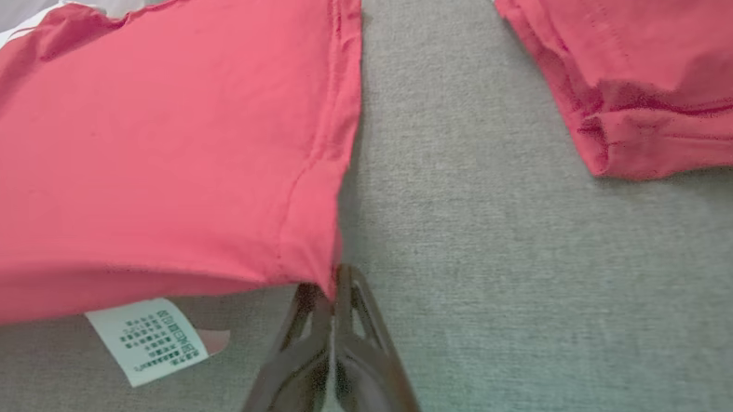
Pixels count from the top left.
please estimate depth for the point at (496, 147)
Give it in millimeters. Around 192 mm
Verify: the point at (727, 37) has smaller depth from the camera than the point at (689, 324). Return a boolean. False
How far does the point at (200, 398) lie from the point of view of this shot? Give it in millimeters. Around 153 mm
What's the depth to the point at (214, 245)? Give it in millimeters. Around 162 mm
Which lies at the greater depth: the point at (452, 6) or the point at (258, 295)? The point at (452, 6)
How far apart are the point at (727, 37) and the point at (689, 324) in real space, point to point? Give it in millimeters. Around 97 mm
